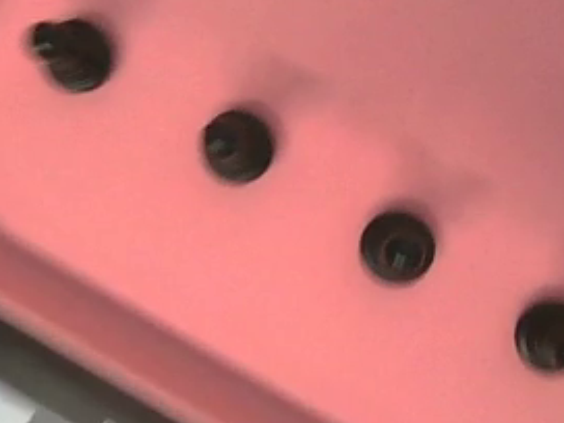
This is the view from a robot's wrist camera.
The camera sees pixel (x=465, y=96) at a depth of 171 mm.
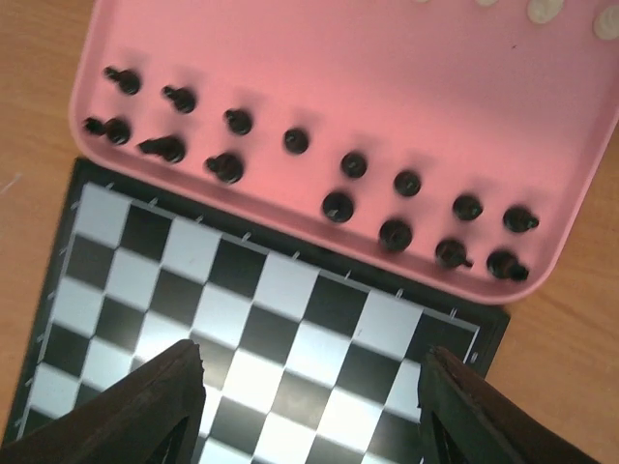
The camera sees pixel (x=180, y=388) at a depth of 79 mm.
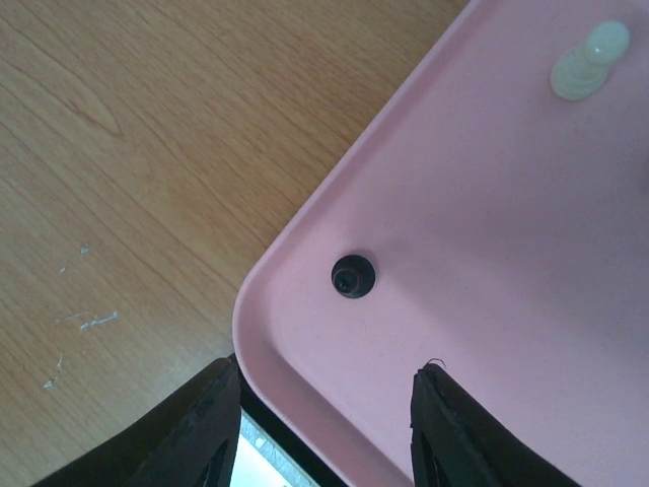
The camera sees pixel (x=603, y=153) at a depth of 126 mm.
